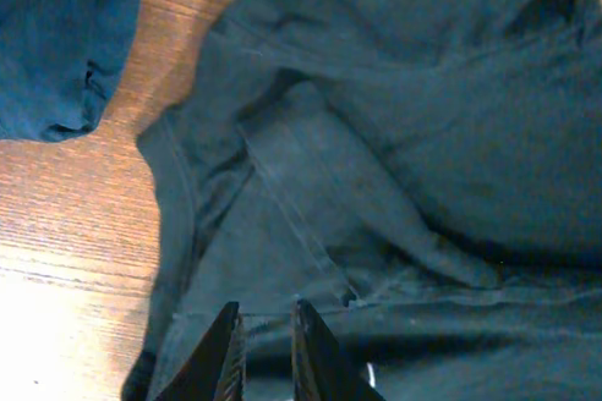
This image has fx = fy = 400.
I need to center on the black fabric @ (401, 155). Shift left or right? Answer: right
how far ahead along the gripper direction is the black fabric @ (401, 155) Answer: roughly 137 millimetres
